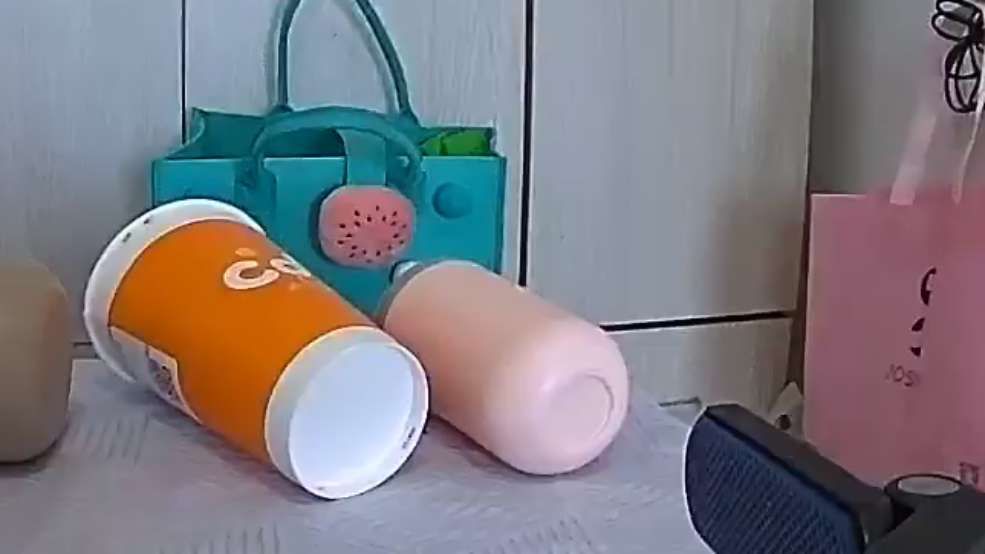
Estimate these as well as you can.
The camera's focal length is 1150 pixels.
Horizontally, relative to the pink cup, is the pink paper bag at (929, 346) left or right in the picture?
right
Do you think the pink cup is too wide for the gripper fingers if they open to 100 millimetres?
no
If the robot picked up the pink paper bag at (929, 346) and set it down at the pink cup, would the object move farther from the camera or closer to the camera?
closer
